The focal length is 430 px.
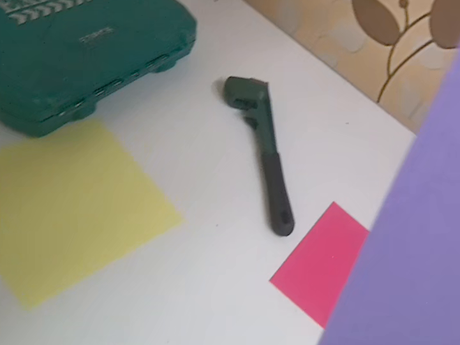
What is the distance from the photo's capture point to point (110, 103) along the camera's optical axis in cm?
52.9

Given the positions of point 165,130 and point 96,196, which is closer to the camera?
point 96,196

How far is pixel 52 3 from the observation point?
0.519m

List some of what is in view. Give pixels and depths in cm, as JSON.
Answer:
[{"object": "yellow paper", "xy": [55, 208], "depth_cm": 43.5}, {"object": "wrench", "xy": [272, 164], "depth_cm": 51.7}, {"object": "green tool case", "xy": [22, 32], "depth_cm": 48.1}]

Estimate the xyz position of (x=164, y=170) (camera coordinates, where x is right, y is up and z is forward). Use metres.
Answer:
(-0.062, 0.001, 0.490)

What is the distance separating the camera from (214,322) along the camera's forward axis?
15.75 inches

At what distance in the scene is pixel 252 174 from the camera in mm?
519

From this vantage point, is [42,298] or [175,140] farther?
[175,140]

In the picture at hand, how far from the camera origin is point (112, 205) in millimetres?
451

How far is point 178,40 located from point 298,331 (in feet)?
1.166

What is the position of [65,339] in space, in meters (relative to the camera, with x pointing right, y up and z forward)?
(-0.119, -0.121, 0.369)

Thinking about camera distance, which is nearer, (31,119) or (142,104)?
(31,119)

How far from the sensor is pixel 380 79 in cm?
75.0

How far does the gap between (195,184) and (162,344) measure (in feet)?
0.543

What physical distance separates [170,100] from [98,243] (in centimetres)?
20.2

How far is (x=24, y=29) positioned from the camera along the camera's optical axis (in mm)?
483

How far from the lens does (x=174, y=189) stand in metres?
0.480

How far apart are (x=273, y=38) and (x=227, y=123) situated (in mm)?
221
